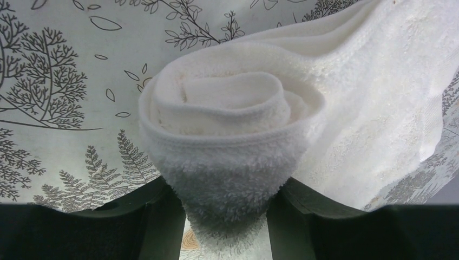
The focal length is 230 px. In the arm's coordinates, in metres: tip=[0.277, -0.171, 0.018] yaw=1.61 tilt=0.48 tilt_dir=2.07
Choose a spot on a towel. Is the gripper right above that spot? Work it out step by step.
Towel: pixel (273, 88)
Spot straight below the gripper: (226, 162)
Offset right in the image ≈ 0.013 m
Offset up in the image ≈ 0.060 m
Image right, in the arm's axes = (cos(yaw), sin(yaw)) = (cos(1.61), sin(1.61)) = (-0.039, 0.999)
Image up, in the arm's axes = (-sin(yaw), cos(yaw)) = (-0.999, -0.039)
Move = offset right × image right + offset up × image up = 0.013 × (-0.039, 0.999) + 0.060 × (-0.999, -0.039) = (-0.060, 0.011) m
Target = tip + move = (0.277, -0.171) + (-0.060, 0.011) = (0.217, -0.160) m
Distance to move = √((-0.060)² + 0.011²) = 0.061 m
Lined up (within 0.02 m)? 0.061 ≥ 0.02, so no
